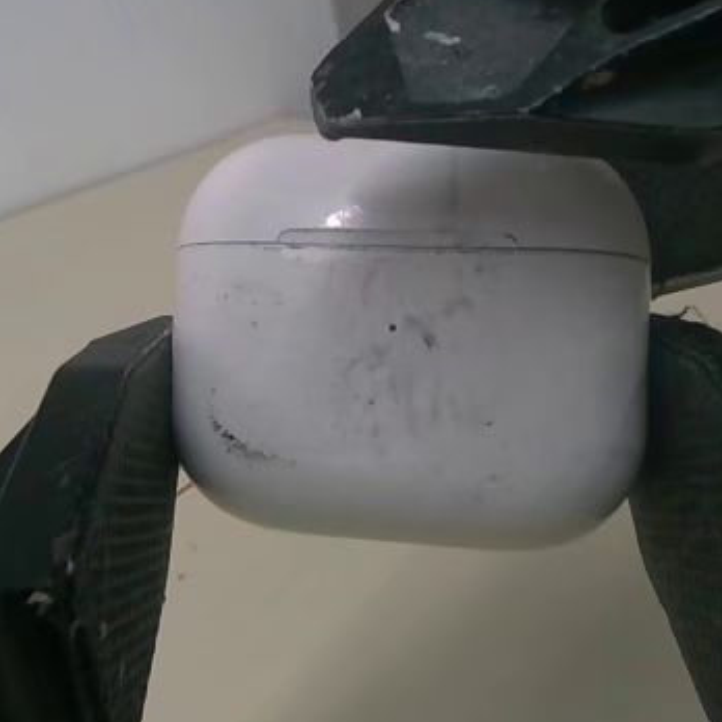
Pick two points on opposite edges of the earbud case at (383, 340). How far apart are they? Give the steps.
True span ≈ 4.9 cm
Edge pixels: (172, 323), (646, 363)
Span in pixels = √((646 - 172)² + (363 - 323)²) = 476 px
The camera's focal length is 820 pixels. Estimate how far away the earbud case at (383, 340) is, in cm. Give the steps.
Depth = focal length × true span / span in pixels = 820 × 4.9 / 476 = 8.4 cm
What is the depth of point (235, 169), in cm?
8.9
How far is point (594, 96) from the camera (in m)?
0.06
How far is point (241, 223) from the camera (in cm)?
8.5
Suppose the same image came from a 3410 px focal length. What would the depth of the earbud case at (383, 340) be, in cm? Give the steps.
Depth = focal length × true span / span in pixels = 3410 × 4.9 / 476 = 35.1 cm
